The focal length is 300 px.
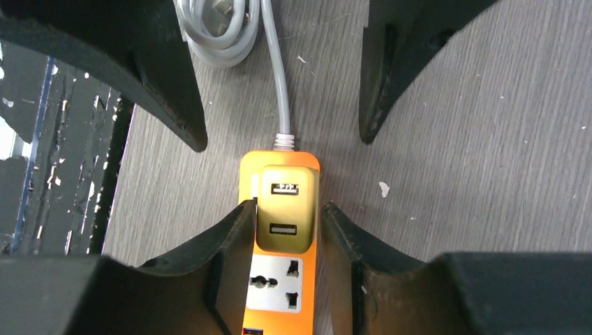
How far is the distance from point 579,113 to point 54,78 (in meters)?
0.370

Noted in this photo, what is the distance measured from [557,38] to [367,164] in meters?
0.146

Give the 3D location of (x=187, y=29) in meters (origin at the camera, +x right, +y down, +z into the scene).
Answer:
(-0.060, -0.081, 0.172)

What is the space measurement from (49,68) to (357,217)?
10.07 inches

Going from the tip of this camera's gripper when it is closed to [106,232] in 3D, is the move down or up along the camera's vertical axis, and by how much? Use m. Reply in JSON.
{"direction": "down", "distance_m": 0.028}

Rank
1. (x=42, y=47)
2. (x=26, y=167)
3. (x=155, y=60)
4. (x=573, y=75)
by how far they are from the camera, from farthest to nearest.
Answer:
(x=26, y=167) → (x=573, y=75) → (x=155, y=60) → (x=42, y=47)

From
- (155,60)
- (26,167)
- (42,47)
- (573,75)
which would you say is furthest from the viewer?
(26,167)

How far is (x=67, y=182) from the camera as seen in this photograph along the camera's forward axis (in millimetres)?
229

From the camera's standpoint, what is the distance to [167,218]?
0.222 m

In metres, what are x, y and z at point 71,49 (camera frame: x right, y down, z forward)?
(-0.067, -0.037, 0.091)

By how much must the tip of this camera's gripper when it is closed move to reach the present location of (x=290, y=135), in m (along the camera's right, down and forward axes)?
(0.002, -0.041, 0.047)

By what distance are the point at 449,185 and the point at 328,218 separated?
0.122 m

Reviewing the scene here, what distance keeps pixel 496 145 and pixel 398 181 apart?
6.8cm

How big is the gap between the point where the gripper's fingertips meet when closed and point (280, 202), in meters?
0.015

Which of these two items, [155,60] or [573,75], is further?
[573,75]

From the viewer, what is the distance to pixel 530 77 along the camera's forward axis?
0.640 feet

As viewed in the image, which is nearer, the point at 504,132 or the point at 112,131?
the point at 504,132

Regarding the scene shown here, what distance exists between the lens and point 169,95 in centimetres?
13.3

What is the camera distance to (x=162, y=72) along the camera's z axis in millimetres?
127

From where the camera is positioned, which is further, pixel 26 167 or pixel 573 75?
pixel 26 167

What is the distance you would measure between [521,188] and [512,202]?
0.035ft

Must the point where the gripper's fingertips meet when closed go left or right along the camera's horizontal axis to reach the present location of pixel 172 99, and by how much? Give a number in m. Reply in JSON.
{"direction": "left", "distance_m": 0.051}

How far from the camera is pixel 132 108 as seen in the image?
0.227m

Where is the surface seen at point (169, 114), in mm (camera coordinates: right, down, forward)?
(-55, -25, 136)

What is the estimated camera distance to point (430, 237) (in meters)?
0.202

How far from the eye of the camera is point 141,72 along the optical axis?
0.373 feet

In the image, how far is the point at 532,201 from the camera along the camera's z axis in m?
0.195
